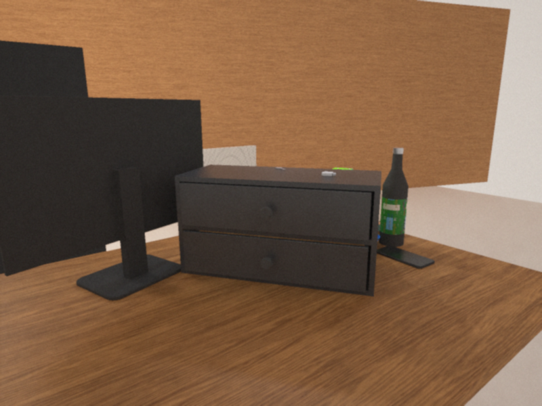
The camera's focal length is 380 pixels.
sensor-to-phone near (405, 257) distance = 1.06m
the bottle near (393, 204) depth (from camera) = 1.14m
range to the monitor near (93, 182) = 0.85m
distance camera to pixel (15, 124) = 0.70m
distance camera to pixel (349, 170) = 0.99m
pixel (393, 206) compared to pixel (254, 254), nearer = pixel (254, 254)
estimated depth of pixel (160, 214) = 1.02m
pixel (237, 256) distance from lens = 0.92m
